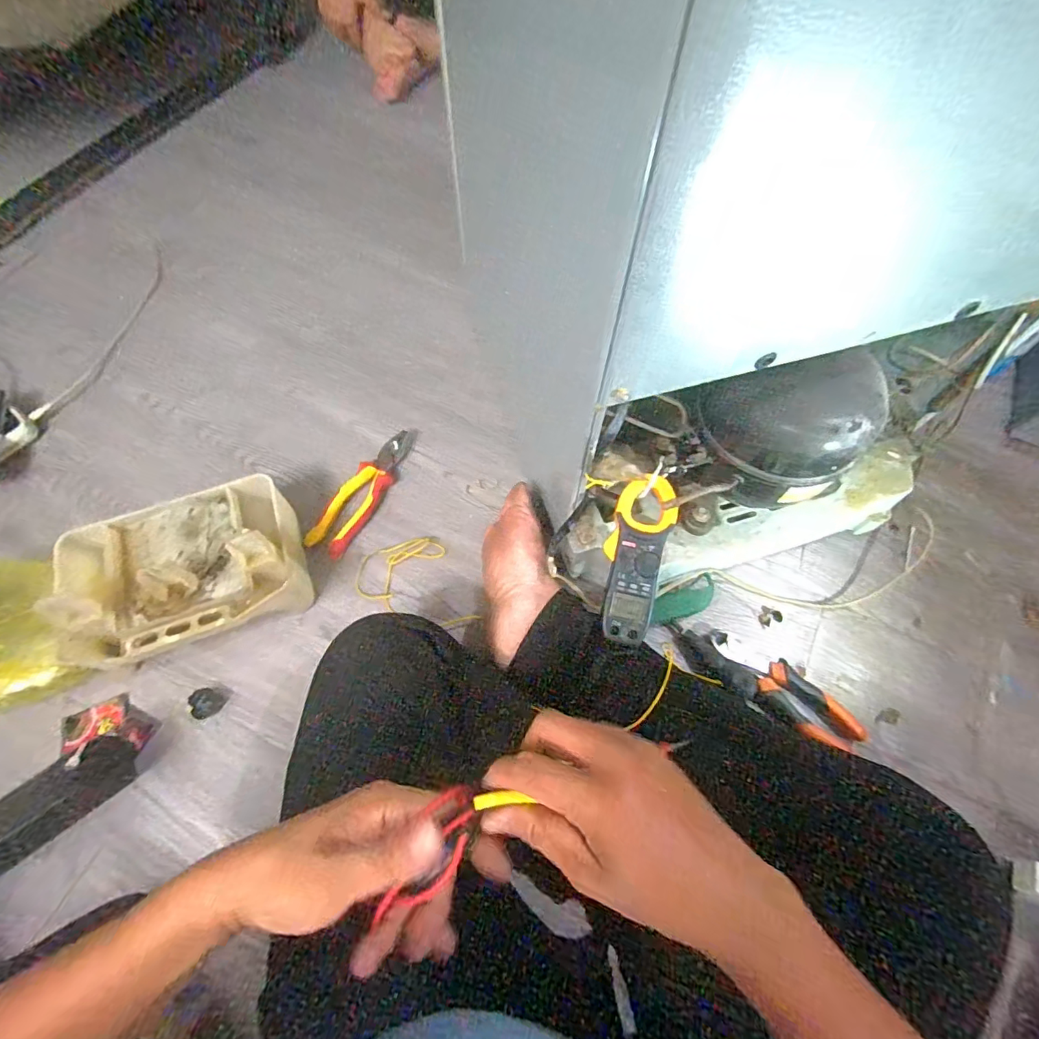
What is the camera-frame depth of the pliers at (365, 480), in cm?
67.6
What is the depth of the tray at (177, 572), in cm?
58.7
